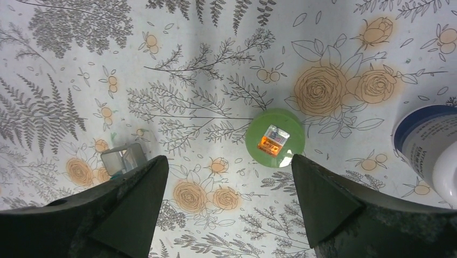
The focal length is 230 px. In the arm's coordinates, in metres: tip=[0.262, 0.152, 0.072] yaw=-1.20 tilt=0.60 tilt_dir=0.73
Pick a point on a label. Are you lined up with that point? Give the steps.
Label: pixel (275, 137)
Going straight down, the gripper lands at: (245, 133)
Offset right in the picture ≈ 0.025 m
Offset up in the picture ≈ -0.001 m
Picture right, in the arm's axes = (cos(yaw), sin(yaw)) = (cos(-1.20), sin(-1.20)) = (0.362, -0.932)
Picture up, in the arm's axes = (-sin(yaw), cos(yaw)) = (0.932, 0.362)
Move = offset right × picture right + offset up × picture up = 0.025 × (0.362, -0.932) + (-0.001) × (0.932, 0.362) = (0.008, -0.024) m
New position = tip + move = (0.262, 0.152) + (0.008, -0.024) = (0.270, 0.128) m
Distance to move = √(0.008² + (-0.024)²) = 0.025 m
Lined up (within 0.02 m)? 0.025 ≥ 0.02, so no
